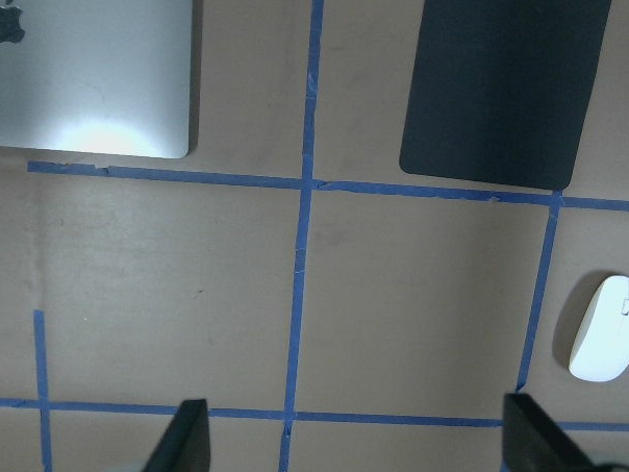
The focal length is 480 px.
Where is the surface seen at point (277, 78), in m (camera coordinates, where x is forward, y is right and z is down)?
(0.421, -0.032, -0.138)

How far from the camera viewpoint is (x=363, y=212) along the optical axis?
45.2cm

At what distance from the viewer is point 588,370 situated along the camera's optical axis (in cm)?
49.1

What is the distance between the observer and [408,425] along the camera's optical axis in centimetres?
50.9

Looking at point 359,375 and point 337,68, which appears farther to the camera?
point 359,375

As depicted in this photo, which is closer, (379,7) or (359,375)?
(379,7)

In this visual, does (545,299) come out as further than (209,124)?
Yes

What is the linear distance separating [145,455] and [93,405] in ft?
0.250

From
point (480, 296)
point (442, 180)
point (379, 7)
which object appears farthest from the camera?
point (480, 296)

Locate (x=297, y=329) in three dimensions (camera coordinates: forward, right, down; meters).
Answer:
(0.479, -0.017, 0.093)

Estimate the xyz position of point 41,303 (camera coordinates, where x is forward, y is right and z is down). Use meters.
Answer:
(0.464, -0.262, 0.065)

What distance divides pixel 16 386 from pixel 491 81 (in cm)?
54.1

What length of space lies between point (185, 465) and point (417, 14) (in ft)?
1.310

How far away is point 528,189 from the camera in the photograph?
451 mm

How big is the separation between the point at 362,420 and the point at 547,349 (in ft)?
0.671

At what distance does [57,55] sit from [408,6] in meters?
0.302

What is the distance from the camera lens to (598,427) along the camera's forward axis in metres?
0.519

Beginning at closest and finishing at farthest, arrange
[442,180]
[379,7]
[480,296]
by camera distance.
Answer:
[379,7] < [442,180] < [480,296]

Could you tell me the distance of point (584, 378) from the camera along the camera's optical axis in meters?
0.495

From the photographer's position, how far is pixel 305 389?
1.624 ft

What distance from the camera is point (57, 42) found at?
0.405 meters

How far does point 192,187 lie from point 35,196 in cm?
14.2

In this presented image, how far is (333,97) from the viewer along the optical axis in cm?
42.6
